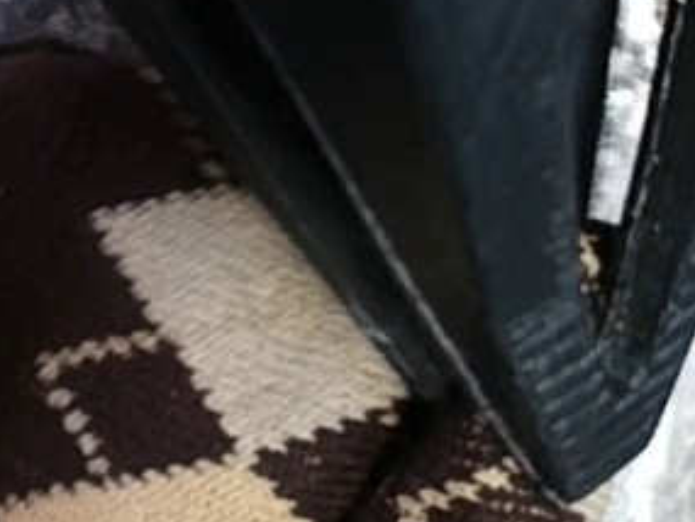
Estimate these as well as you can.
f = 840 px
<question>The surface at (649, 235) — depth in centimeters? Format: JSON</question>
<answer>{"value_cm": 8}</answer>
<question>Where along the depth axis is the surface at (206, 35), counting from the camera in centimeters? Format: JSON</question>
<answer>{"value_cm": 7}</answer>
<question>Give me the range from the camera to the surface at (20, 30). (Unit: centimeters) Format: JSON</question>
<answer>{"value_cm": 12}</answer>
